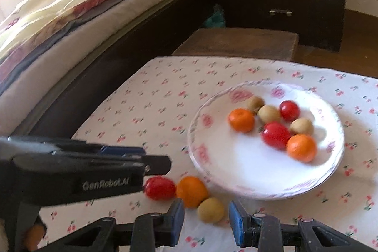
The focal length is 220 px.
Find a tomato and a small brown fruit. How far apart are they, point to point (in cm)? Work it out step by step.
Tomato: pixel (160, 187), depth ≈ 23.4 cm
Small brown fruit: pixel (211, 210), depth ≈ 20.8 cm
Gap across the image ≈ 5.8 cm
Depth gap = 23.4 − 20.8 = 2.6 cm
Total distance = √(gap across the image² + depth gap²) = √(5.8² + 2.6²) = 6.4 cm
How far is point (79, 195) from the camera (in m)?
0.100
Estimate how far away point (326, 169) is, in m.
0.195
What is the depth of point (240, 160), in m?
0.253
